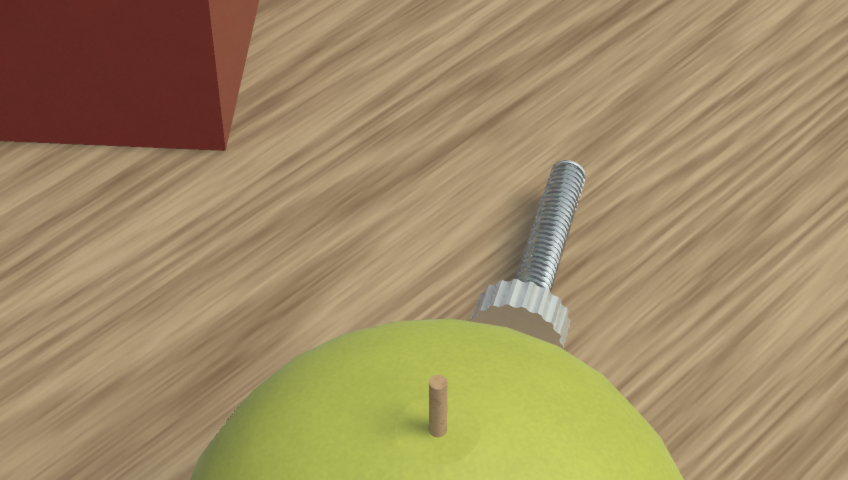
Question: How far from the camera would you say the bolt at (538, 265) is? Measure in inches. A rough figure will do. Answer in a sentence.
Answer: The camera sees the bolt at (538, 265) at a depth of 13 in.

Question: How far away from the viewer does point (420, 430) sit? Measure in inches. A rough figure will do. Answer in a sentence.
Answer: From the lens, point (420, 430) is about 9 in away.

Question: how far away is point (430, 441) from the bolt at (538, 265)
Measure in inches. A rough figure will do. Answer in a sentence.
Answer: The Euclidean distance from the bolt at (538, 265) to point (430, 441) measures 5 in.

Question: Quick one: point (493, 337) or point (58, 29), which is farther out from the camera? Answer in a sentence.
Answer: Between point (493, 337) and point (58, 29), the one that lies farther from the camera is point (58, 29).

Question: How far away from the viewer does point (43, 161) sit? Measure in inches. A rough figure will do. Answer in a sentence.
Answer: The distance between the lens and point (43, 161) is 15 in.

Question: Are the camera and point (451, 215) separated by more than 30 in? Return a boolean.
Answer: false

